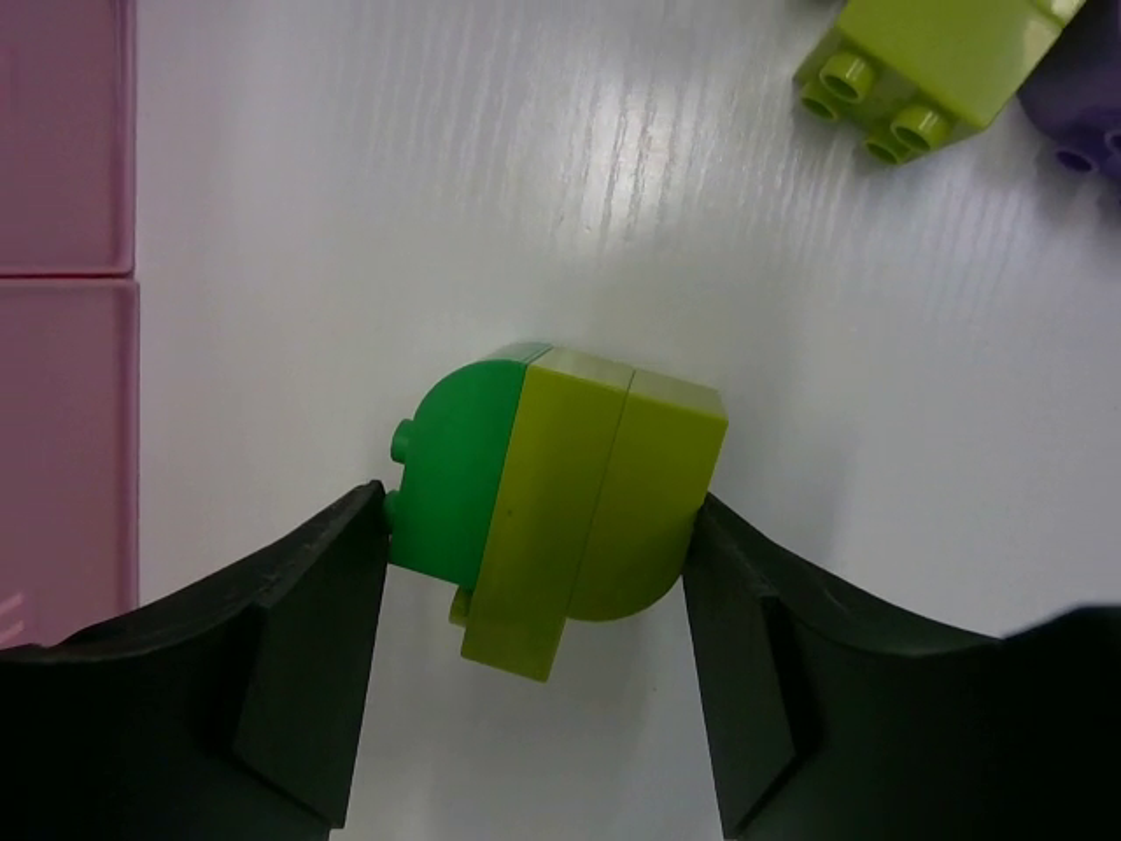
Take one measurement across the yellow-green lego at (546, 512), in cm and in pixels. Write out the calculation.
True size ≈ 1.8 cm
Edges: (498, 498), (590, 525)
Apparent size = √((590 - 498)² + (525 - 498)²) = 96 px
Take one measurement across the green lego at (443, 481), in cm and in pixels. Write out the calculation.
True size ≈ 4.4 cm
Edges: (416, 569), (480, 362)
Apparent size = √((480 - 416)² + (569 - 362)²) = 217 px
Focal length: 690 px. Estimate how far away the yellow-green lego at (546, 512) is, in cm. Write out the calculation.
Depth = focal length × true size / apparent size = 690 × 1.8 / 96 = 12.9 cm
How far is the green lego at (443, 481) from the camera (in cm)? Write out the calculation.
Depth = focal length × true size / apparent size = 690 × 4.4 / 217 = 14.0 cm
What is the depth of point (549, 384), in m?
0.13
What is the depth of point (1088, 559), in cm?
15.7
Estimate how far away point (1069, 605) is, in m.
0.16
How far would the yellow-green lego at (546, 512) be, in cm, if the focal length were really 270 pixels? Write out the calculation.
Depth = focal length × true size / apparent size = 270 × 1.8 / 96 = 5.1 cm
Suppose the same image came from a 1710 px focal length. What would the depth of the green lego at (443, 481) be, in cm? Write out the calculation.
Depth = focal length × true size / apparent size = 1710 × 4.4 / 217 = 34.7 cm
